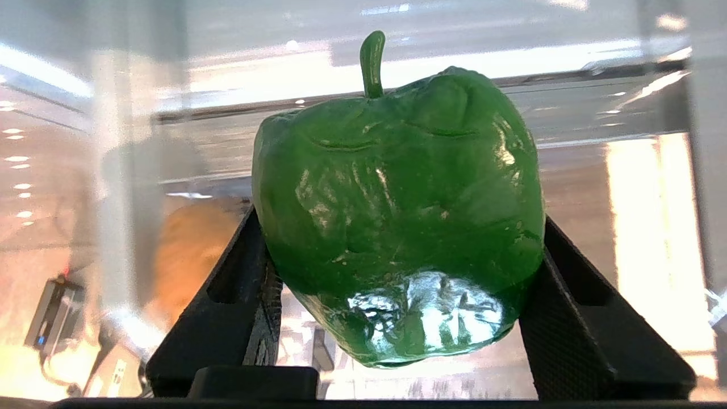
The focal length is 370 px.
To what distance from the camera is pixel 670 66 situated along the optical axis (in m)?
0.314

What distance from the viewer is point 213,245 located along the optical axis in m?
0.241

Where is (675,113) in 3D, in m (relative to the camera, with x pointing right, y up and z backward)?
(0.270, 0.079, -0.319)

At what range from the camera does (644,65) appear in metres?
0.329

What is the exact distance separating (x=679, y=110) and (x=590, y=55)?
0.088m

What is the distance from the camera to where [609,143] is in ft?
1.117

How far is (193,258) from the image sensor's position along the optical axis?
0.241 meters

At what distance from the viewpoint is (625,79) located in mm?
336

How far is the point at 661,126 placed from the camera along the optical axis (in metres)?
0.332

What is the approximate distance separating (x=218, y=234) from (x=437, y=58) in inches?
9.29

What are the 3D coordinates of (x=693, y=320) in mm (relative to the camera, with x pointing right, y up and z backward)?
(283, -101, -315)

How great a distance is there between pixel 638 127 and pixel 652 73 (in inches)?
1.89

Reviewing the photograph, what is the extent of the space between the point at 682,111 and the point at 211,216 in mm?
394

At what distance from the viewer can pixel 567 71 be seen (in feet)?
1.085
